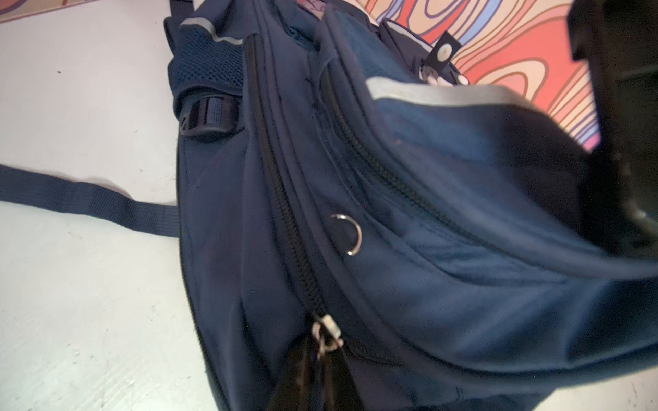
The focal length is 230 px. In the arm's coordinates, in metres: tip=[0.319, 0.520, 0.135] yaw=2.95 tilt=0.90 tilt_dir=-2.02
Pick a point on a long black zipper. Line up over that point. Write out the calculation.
Long black zipper: at (281, 199)
Going straight down, the gripper lands at: (272, 320)
Offset right in the picture ≈ -0.018 m, after correcting for the viewing angle (in raw pixels, the point is right of the landing spot)
Offset up in the picture ≈ 0.051 m
Picture right, in the arm's axes = (cos(yaw), sin(yaw)) = (cos(2.95), sin(2.95)) = (-0.982, 0.190)
Picture up, in the arm's axes = (-sin(yaw), cos(yaw)) = (-0.190, -0.982)
Move = offset right × picture right + offset up × picture up = -0.018 × (-0.982, 0.190) + 0.051 × (-0.190, -0.982) = (0.008, -0.054) m
New position = tip + move = (0.319, 0.520) + (0.008, -0.054) = (0.327, 0.466) m
Distance to move = √(0.008² + (-0.054)²) = 0.055 m
Lined up before moving (within 0.02 m)? 0.055 ≥ 0.02, so no
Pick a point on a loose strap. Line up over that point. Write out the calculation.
Loose strap: at (88, 199)
Going straight down, the gripper lands at: (272, 320)
Offset right in the picture ≈ -0.149 m
Offset up in the picture ≈ 0.083 m
Picture right, in the arm's axes = (cos(yaw), sin(yaw)) = (cos(2.95), sin(2.95)) = (-0.982, 0.190)
Picture up, in the arm's axes = (-sin(yaw), cos(yaw)) = (-0.190, -0.982)
Move = offset right × picture right + offset up × picture up = -0.149 × (-0.982, 0.190) + 0.083 × (-0.190, -0.982) = (0.131, -0.110) m
New position = tip + move = (0.319, 0.520) + (0.131, -0.110) = (0.450, 0.410) m
Distance to move = √(0.131² + (-0.110)²) = 0.171 m
Lined up before moving (within 0.02 m)? 0.171 ≥ 0.02, so no
